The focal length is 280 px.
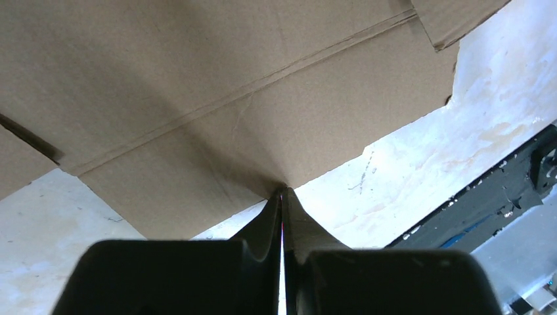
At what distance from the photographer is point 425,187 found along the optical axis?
0.21 m

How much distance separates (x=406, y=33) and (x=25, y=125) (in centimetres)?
15.0

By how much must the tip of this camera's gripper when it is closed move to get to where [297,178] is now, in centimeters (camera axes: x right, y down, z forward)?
(0.8, -0.8, 0.1)

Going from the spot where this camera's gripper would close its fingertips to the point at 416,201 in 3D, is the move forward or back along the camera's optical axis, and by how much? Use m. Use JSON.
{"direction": "forward", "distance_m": 0.064}

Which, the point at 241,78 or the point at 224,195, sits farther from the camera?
the point at 224,195

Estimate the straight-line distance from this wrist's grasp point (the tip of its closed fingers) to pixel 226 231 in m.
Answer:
0.04

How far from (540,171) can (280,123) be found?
10.24 inches

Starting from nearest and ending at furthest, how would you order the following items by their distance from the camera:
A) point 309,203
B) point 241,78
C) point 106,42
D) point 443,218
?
point 106,42
point 241,78
point 309,203
point 443,218

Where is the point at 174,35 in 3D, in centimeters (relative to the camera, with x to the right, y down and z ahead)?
(-3.6, -4.1, 9.3)

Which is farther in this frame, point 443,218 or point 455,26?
point 443,218

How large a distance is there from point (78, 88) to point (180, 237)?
0.08 meters

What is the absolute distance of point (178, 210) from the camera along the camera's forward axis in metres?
0.13

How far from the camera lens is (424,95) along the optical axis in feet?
0.50

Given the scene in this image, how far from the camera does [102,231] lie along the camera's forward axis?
12.2 cm

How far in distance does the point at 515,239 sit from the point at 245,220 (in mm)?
364

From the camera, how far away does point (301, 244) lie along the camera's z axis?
0.254 ft

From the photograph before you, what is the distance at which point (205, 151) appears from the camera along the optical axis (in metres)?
0.12

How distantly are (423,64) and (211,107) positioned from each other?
0.10 metres

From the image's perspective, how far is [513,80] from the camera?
0.18 meters

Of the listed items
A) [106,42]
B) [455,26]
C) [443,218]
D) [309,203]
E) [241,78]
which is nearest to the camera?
[106,42]

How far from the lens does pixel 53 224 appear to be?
11.2 cm

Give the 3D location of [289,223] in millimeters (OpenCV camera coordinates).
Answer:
(2, 22, 95)

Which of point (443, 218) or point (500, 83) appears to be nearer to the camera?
point (500, 83)

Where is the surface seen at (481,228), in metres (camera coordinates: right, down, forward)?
(0.197, 0.071, 0.280)

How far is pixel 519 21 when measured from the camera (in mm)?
150

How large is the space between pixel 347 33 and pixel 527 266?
0.53 metres

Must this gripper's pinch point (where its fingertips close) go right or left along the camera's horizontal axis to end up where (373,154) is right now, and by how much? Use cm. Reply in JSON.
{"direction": "right", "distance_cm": 5.2}
